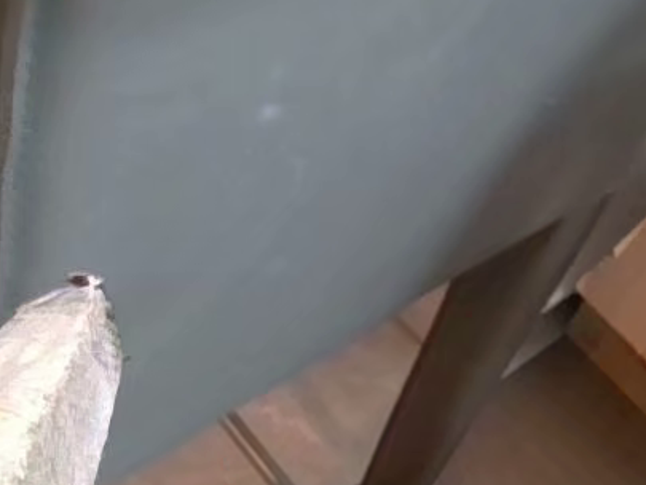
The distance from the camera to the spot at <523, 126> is 35.2 cm.
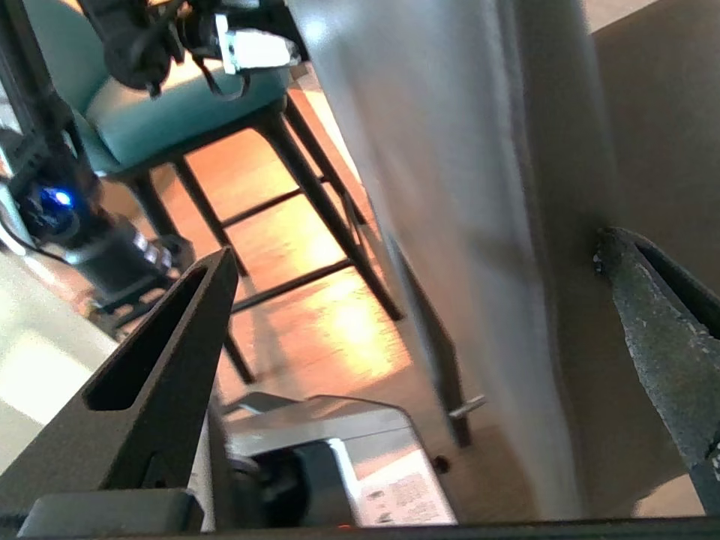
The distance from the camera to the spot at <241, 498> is 47.9 cm.
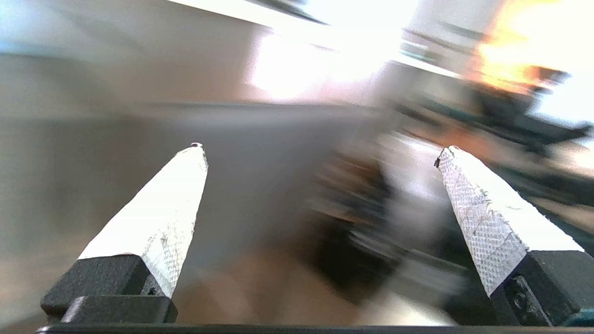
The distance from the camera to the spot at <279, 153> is 46.1 cm.
